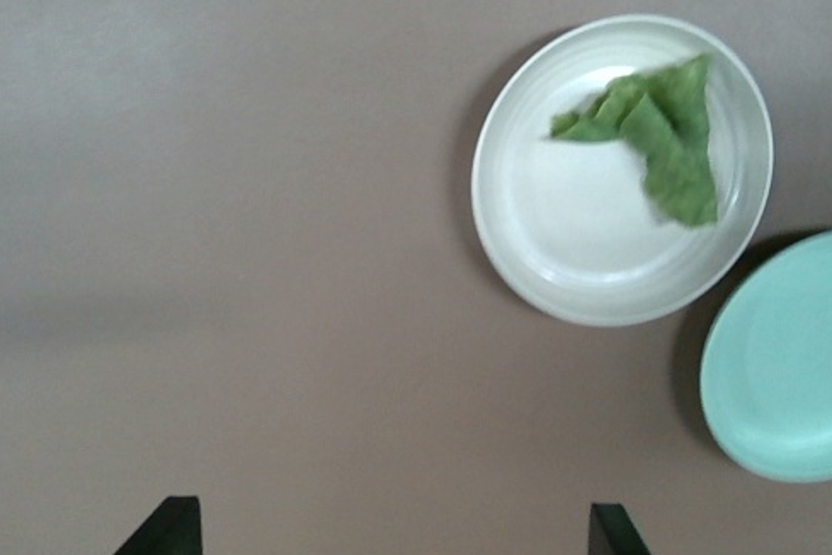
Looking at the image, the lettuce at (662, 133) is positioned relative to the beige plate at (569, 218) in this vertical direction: up.
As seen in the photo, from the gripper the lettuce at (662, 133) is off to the right.
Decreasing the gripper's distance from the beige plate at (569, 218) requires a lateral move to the right.
